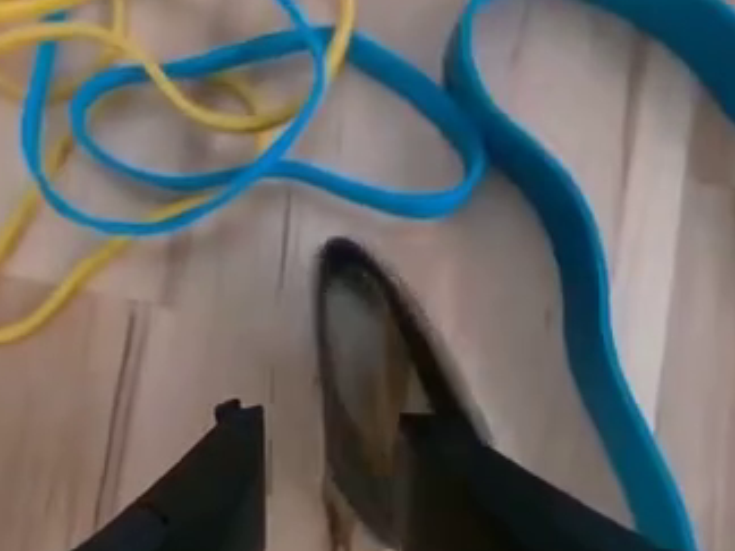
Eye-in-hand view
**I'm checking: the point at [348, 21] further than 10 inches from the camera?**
No.

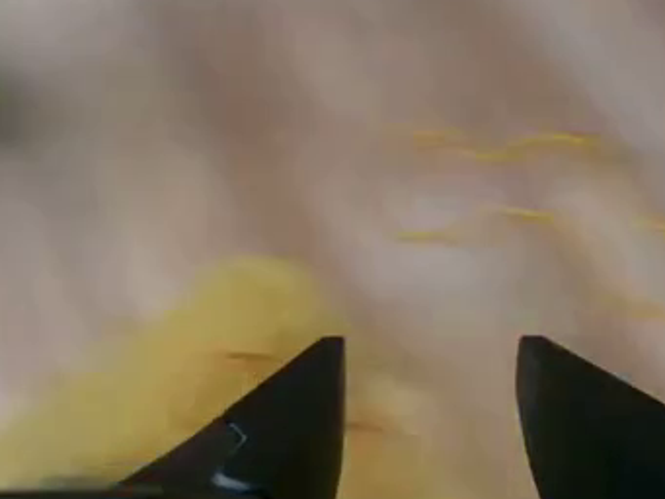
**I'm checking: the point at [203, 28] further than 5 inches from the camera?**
Yes.

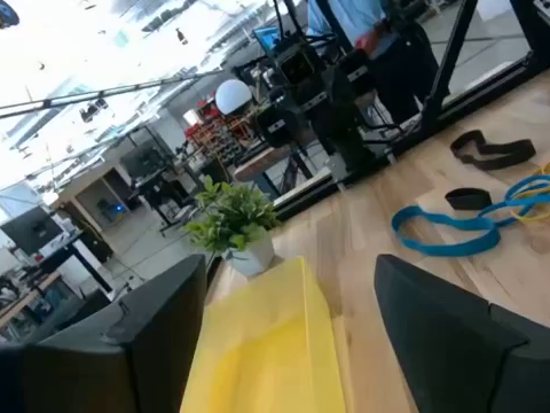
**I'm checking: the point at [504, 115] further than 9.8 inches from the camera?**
Yes.

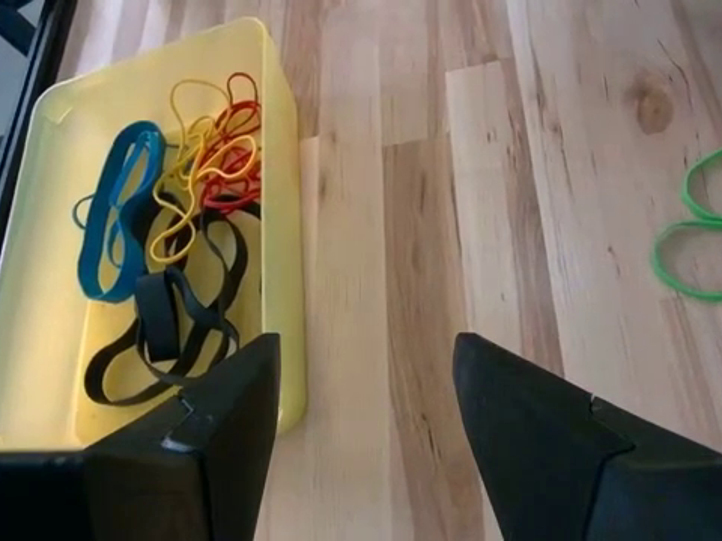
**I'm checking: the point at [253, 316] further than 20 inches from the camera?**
No.

